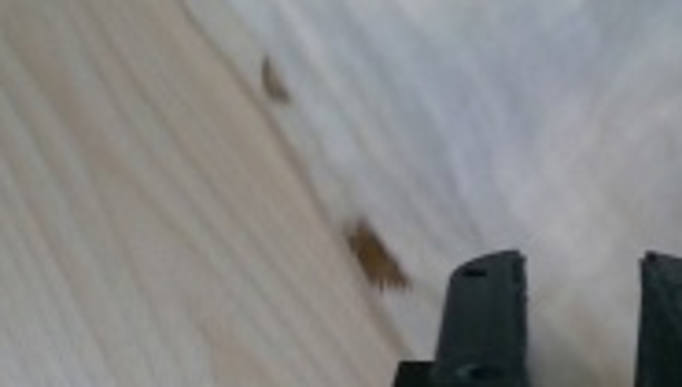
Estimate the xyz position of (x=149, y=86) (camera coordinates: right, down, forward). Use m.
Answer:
(-0.040, -0.023, 0.187)

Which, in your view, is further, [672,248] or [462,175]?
[462,175]

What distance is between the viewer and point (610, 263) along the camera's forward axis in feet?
0.39

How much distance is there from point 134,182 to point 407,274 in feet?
0.21

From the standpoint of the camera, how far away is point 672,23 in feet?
0.50

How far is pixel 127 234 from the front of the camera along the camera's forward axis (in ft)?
0.54

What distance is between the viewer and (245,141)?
0.17 m

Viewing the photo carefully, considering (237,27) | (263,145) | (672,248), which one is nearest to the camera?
(672,248)

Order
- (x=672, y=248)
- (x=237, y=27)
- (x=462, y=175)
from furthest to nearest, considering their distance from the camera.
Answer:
(x=237, y=27)
(x=462, y=175)
(x=672, y=248)

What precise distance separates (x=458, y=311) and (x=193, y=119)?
10.7cm

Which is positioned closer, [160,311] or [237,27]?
[160,311]

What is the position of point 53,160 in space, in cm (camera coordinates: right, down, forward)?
(-5.8, -0.6, 18.1)

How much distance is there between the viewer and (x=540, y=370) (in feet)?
0.36

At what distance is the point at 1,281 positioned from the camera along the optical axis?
16.7 cm

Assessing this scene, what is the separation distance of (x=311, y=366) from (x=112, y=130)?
7.3 cm

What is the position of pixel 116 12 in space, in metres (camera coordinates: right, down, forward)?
(-0.050, -0.041, 0.202)

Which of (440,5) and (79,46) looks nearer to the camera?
(440,5)

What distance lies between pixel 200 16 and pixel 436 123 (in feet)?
0.22

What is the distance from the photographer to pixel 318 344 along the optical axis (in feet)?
0.46

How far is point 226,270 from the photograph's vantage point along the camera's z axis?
0.509ft

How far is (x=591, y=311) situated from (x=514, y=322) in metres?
0.04

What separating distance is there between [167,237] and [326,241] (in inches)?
1.24

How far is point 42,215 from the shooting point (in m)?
0.17
